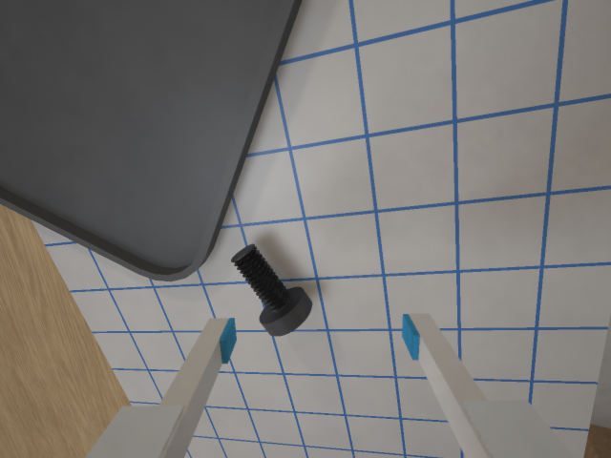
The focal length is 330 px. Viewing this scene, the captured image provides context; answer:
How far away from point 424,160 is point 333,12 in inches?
3.68

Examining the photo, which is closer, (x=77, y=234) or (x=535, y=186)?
(x=535, y=186)

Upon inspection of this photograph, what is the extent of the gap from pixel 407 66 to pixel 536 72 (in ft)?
0.20

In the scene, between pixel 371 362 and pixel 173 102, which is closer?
pixel 173 102

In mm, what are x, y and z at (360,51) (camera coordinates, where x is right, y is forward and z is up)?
(29, 177, 95)

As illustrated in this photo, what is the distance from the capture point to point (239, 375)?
30.4 centimetres

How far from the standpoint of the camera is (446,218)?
0.20m

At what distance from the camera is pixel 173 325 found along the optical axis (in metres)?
0.29

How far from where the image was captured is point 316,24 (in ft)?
0.58

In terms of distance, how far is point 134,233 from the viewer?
257mm

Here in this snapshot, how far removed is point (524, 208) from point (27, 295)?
429 mm

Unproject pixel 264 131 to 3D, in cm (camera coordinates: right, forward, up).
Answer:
(-2.5, 20.6, 6.1)

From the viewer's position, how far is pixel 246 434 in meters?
0.34

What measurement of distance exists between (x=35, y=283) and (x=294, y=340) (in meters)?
0.26

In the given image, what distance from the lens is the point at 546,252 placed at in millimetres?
200

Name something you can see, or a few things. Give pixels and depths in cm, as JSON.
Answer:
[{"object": "bolt", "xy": [273, 294], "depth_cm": 22.5}, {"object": "tray", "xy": [134, 119], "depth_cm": 21.8}]

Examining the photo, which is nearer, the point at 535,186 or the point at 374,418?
the point at 535,186

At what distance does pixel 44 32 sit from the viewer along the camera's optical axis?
0.21 meters
